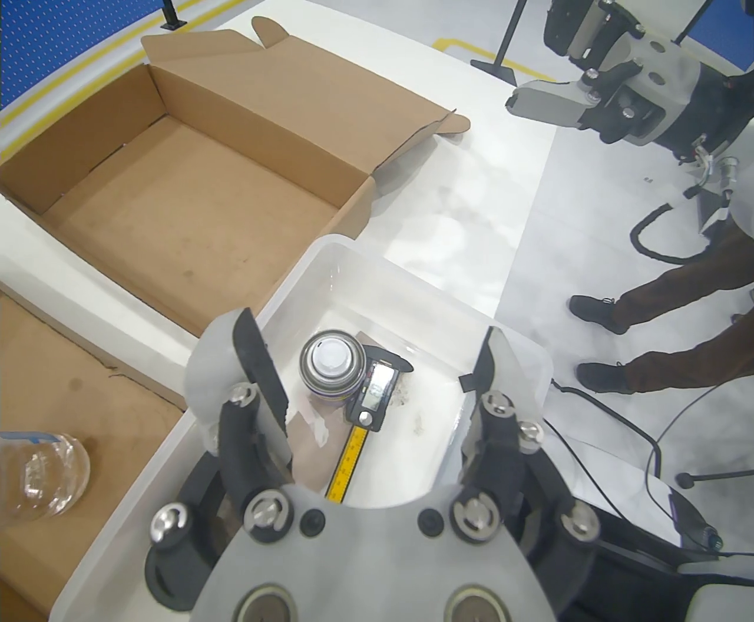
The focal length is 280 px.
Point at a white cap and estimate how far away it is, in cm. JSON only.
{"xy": [331, 355], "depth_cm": 16.9}
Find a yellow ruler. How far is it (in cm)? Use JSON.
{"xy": [344, 472], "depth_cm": 23.9}
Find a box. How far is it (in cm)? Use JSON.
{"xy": [192, 180], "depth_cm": 32.6}
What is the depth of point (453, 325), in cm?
23.6
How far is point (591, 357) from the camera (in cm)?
110.0
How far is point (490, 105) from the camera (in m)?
0.452
